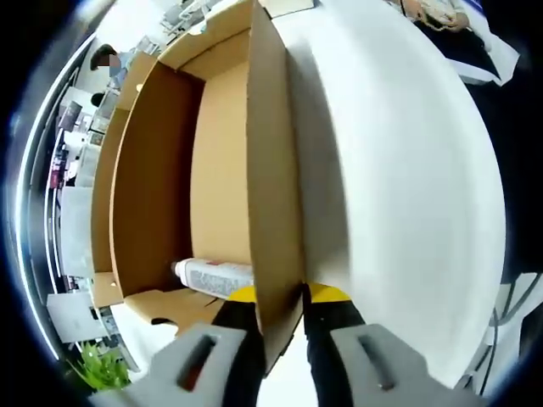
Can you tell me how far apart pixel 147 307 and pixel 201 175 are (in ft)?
0.49

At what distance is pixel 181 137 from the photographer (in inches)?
7.53

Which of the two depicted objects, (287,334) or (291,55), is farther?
(291,55)

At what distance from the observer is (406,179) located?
117mm

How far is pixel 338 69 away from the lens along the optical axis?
0.14 m

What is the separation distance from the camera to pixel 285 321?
0.09 meters

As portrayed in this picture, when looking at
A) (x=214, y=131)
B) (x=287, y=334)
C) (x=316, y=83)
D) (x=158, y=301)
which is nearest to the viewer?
(x=287, y=334)

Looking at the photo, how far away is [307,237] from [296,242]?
2.6 centimetres

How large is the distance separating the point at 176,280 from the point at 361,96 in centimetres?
27.4

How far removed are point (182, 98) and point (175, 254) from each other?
203 millimetres

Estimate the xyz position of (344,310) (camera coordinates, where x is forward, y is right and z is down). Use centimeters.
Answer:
(6.9, 2.8, 4.8)

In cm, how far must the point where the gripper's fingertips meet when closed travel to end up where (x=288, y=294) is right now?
3.1

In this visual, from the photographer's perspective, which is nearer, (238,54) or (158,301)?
(158,301)

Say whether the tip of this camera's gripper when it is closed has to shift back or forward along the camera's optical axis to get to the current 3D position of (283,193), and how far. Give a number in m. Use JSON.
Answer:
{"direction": "back", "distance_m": 0.021}

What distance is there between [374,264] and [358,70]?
188 mm

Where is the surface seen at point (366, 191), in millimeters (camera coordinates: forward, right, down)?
(128, 65, -11)

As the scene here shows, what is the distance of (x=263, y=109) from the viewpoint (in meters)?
0.09

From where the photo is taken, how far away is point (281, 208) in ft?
0.32

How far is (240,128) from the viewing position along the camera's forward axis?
16.9cm

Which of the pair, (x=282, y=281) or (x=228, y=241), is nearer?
(x=282, y=281)

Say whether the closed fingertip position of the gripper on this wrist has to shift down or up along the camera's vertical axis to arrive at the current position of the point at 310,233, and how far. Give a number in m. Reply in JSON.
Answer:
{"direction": "up", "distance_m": 0.028}

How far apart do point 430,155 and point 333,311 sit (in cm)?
14.3

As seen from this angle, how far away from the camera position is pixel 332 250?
0.438ft

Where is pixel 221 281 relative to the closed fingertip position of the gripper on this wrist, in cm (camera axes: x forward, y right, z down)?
(0.5, -4.7, 1.1)

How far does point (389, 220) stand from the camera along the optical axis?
0.12 m

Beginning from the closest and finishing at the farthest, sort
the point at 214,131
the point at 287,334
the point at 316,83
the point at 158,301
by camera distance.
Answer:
the point at 287,334 → the point at 158,301 → the point at 316,83 → the point at 214,131

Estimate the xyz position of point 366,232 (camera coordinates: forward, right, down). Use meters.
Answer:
(0.126, 0.064, 0.021)
